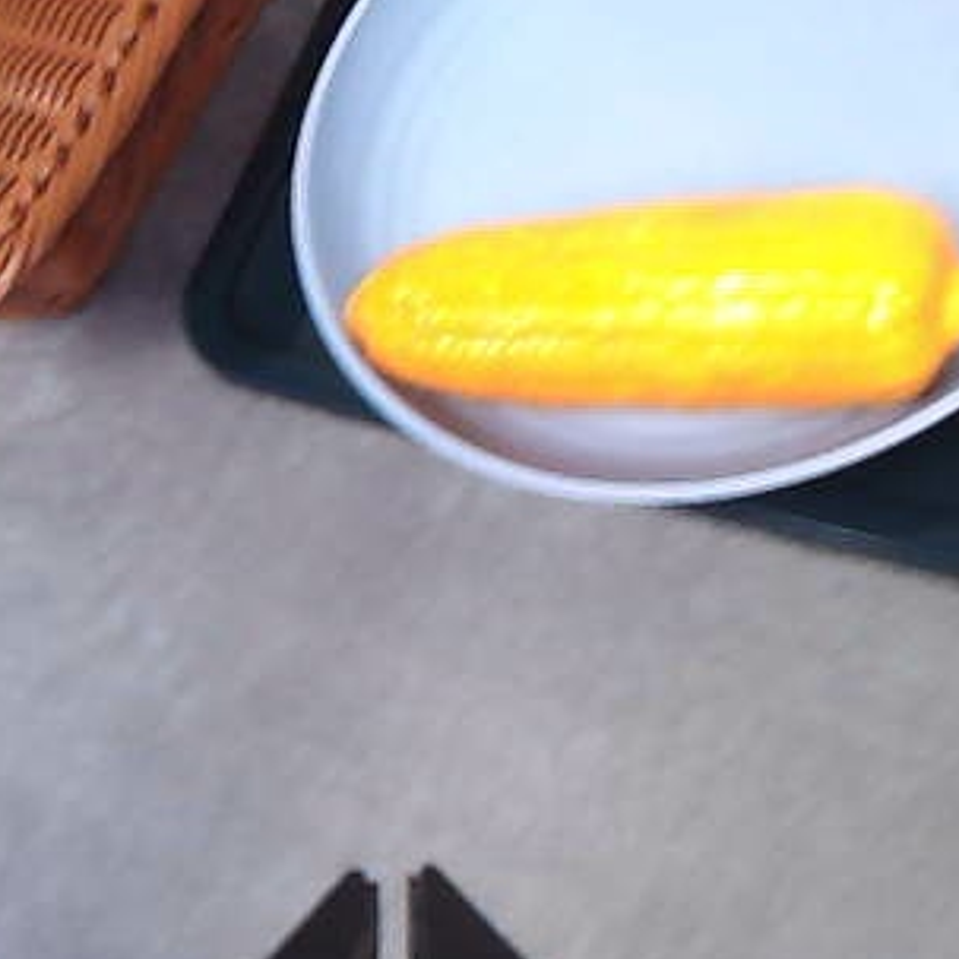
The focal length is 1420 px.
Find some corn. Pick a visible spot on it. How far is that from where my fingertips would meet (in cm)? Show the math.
Where the fingertips would meet: at (397, 911), depth ≈ 12.3 cm
Corn: at (837, 295), depth ≈ 28.3 cm
Forward = object depth − fingertip depth = 28.3 − 12.3 = 16.0 cm
Right of the fingertips ≈ 8.8 cm
Down from the fingertips ≈ -8.4 cm
Total distance = √(forward² + right² + down²) = √(16.0² + 8.8² + (-8.4)²) = 20.1 cm
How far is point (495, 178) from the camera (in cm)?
37.4
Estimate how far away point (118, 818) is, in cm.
35.1
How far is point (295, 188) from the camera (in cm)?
36.5
